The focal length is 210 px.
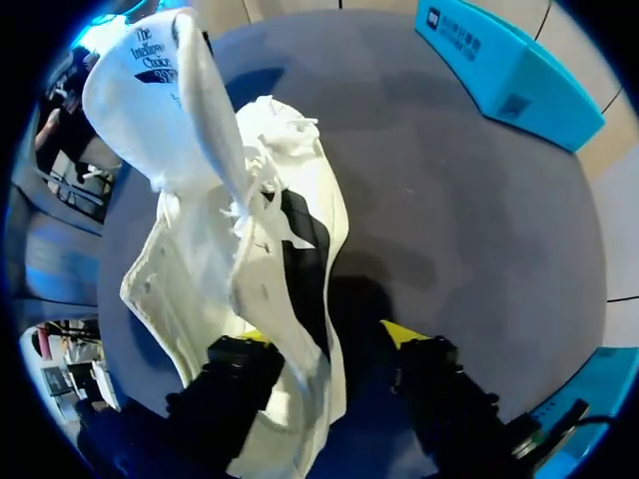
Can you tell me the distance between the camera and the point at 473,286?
15.5cm

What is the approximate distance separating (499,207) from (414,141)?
11.5 centimetres

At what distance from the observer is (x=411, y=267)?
0.163m

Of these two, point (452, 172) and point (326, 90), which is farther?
point (326, 90)

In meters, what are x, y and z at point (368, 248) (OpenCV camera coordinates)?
(0.028, 0.003, 0.169)

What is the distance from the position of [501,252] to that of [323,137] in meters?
0.214

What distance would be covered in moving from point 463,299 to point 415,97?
0.796 ft

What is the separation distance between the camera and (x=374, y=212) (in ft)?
0.574

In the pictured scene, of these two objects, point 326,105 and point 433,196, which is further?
point 326,105

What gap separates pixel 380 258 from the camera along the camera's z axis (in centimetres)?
16.6

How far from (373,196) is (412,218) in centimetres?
3.9

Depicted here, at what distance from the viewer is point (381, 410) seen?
13.7 cm

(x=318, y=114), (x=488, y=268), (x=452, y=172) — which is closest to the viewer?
(x=488, y=268)

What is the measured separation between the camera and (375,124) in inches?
7.72

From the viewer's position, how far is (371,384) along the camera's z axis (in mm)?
144

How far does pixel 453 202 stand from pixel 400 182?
0.055m

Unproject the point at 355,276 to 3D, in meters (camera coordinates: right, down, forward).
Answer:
(0.018, 0.025, 0.165)

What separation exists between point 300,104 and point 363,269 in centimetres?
20.5

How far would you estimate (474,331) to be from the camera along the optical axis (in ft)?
0.478

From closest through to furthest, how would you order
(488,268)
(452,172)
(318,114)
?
(488,268) < (452,172) < (318,114)

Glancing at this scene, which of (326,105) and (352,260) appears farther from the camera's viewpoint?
(326,105)

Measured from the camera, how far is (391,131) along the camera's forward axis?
0.193 metres

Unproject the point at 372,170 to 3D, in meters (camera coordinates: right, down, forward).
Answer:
(0.036, -0.070, 0.184)
